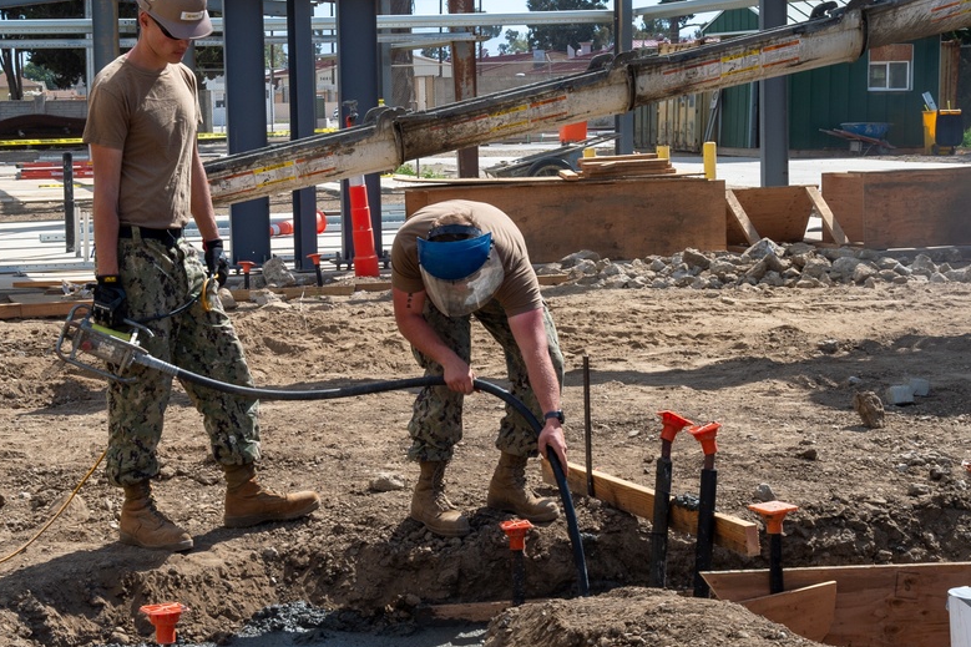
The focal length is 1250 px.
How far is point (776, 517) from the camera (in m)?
3.861
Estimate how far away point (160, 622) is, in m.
3.240
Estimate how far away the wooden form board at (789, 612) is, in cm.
405.9
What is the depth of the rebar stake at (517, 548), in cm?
414.5
